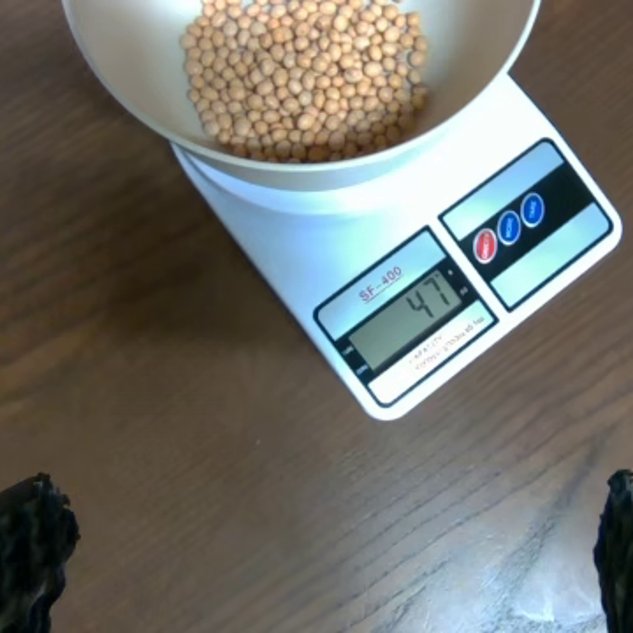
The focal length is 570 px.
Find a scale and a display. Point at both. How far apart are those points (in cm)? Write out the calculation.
Scale: pixel (428, 254), depth: about 26.0 cm
Display: pixel (428, 305), depth: about 25.9 cm
Gap across the image: about 2.3 cm
Depth gap = 26.0 - 25.9 = 0.1 cm
Straight-line distance = sqrt(gap across the image^2 + depth gap^2) = sqrt(2.3^2 + 0.1^2) = 2.3 cm
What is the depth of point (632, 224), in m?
0.284
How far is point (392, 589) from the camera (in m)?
0.254
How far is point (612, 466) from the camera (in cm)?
26.5
